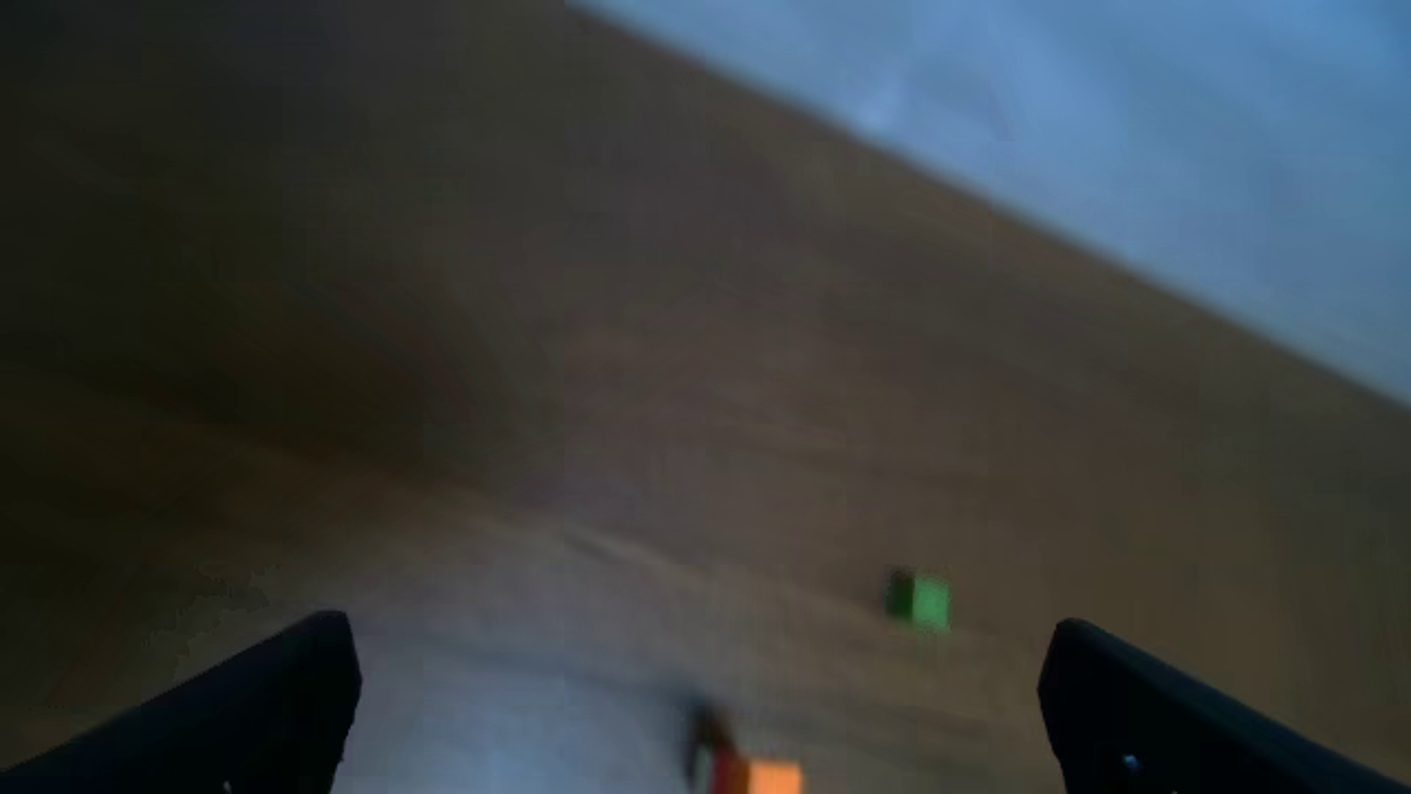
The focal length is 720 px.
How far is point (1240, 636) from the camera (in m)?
0.58
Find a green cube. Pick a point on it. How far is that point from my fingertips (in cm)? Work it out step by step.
Where the fingertips would meet: at (693, 662), depth ≈ 9.7 cm
Green cube: at (918, 596), depth ≈ 46.0 cm
Ahead = object depth - fingertip depth = 46.0 - 9.7 = 36.3 cm
Right of the fingertips ≈ 14.5 cm
Down from the fingertips ≈ 9.2 cm
Straight-line distance = √(ahead² + right² + down²) = √(36.3² + 14.5² + 9.2²) = 40.2 cm
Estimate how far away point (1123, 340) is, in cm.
64.2
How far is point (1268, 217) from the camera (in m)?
0.59
